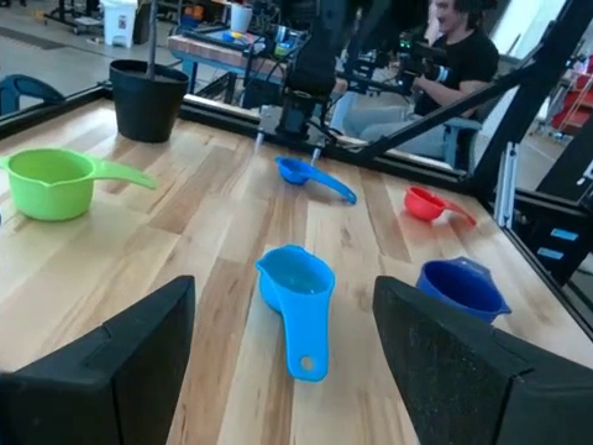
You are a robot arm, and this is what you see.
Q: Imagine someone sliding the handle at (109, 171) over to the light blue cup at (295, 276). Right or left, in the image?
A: right
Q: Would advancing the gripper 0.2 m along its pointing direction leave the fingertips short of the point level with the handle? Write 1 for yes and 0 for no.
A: 1
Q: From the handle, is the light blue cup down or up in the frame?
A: down
